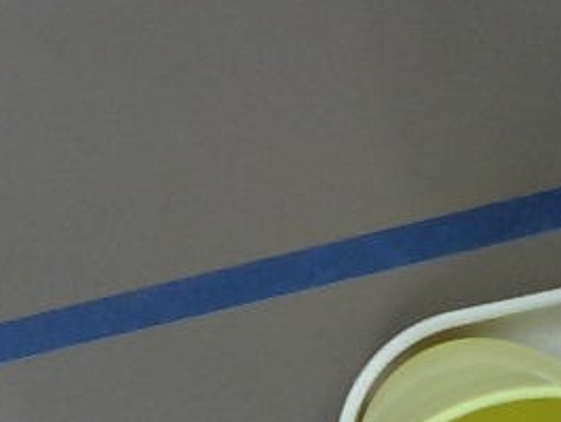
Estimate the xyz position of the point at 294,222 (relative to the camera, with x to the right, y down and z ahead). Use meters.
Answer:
(0.003, 0.003, 0.245)

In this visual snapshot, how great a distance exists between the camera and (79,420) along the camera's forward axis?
252 millimetres

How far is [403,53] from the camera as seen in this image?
0.24 metres

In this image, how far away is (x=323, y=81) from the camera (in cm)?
24.2

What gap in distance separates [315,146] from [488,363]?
70 mm

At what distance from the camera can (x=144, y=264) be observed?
9.76 inches

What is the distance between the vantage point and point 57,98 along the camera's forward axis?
245 mm

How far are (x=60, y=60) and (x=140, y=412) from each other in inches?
3.60

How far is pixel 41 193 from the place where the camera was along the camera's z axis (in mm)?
248

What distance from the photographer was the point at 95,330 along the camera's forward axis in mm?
250

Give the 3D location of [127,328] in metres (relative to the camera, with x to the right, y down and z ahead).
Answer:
(-0.039, 0.030, 0.250)

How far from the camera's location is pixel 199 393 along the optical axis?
25.0 centimetres

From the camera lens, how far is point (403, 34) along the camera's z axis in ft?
0.79

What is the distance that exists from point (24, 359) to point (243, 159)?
0.08 m

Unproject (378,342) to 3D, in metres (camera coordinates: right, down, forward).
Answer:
(0.024, 0.033, 0.246)

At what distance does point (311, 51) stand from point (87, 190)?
0.07 meters

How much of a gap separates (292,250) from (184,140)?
1.51 inches

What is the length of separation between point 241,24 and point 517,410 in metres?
0.12
